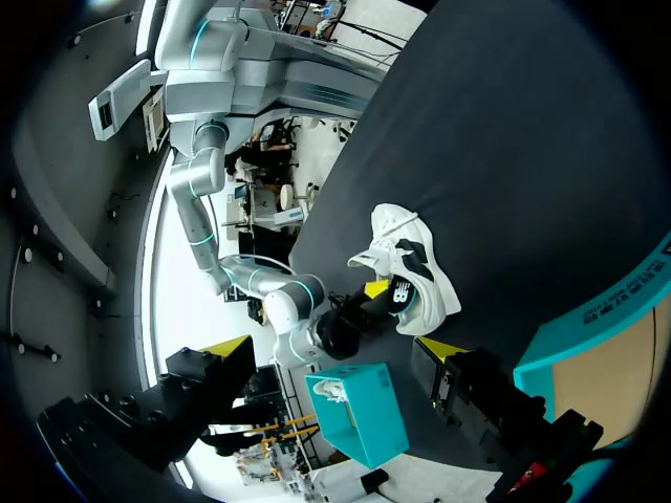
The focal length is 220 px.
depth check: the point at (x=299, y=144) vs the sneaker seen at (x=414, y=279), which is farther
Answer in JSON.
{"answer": "point at (x=299, y=144)"}

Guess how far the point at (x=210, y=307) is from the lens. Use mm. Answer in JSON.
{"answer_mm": 2957}

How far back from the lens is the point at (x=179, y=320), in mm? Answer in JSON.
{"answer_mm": 2671}

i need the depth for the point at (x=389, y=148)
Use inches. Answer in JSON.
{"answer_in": 19.0}

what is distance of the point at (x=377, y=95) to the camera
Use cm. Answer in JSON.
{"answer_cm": 48.5}

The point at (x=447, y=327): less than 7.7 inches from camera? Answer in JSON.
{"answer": false}

